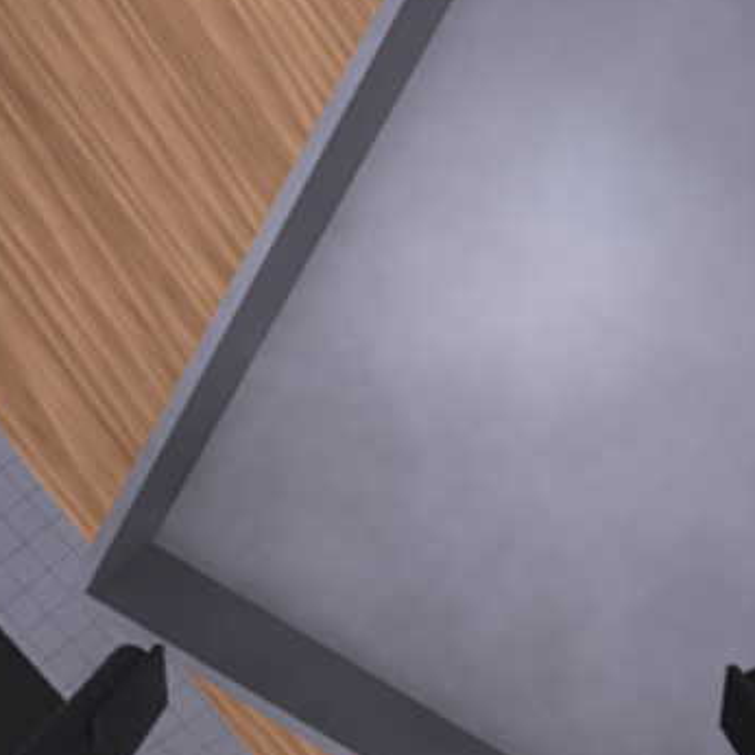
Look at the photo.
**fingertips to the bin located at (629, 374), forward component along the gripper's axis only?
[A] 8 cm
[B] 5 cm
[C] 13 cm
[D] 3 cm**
[C]

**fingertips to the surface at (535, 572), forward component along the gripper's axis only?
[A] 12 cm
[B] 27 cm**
[A]

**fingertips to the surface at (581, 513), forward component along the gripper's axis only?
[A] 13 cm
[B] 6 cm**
[A]

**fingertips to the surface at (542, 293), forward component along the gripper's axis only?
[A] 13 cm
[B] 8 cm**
[A]

